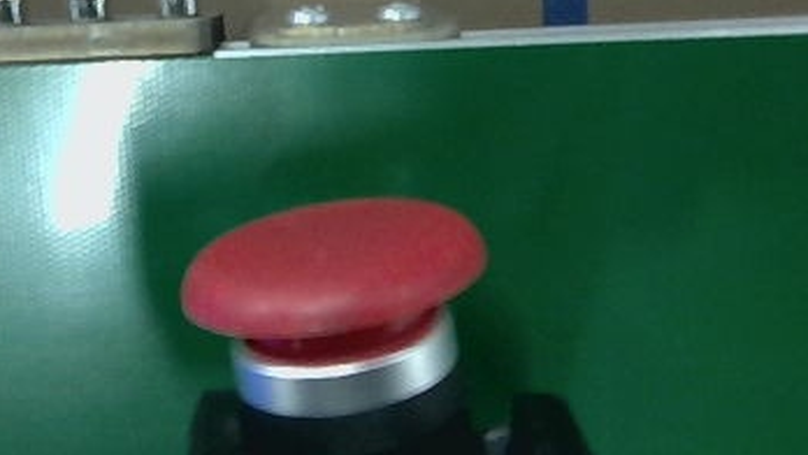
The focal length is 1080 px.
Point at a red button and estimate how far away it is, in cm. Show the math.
Pixel: (342, 268)
Opposite edges: (181, 292), (483, 256)
Apparent size = √((483 - 181)² + (292 - 256)²) = 304 px
Physical size ≈ 4.3 cm
Depth = focal length · physical size / apparent size = 1080 · 4.3 / 304 = 15.3 cm
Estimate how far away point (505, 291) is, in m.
0.176
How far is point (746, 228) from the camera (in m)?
0.174
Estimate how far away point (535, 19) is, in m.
0.239
